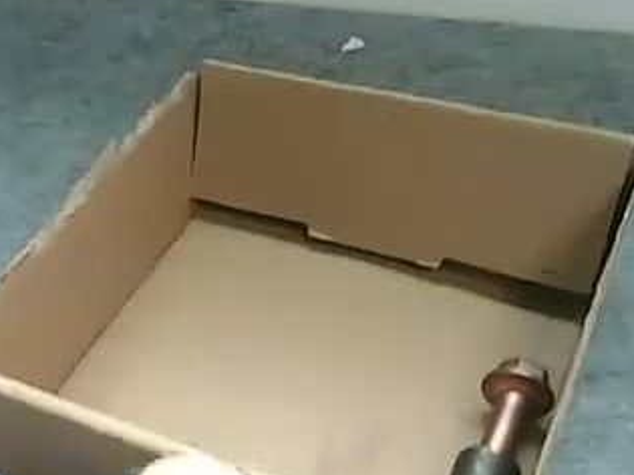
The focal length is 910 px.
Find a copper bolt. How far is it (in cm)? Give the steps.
Pixel: (516, 389)
Edge pixels: (517, 359), (517, 443)
Size in pixels = 443 - 359 = 84 px
Physical size ≈ 2.4 cm
Distance from the camera = focal length * physical size / size in pixels = 910 * 2.4 / 84 = 26.0 cm
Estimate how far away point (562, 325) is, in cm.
29.2
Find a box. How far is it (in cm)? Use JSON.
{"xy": [284, 280], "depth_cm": 32.0}
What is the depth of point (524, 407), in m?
0.257
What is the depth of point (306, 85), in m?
0.304
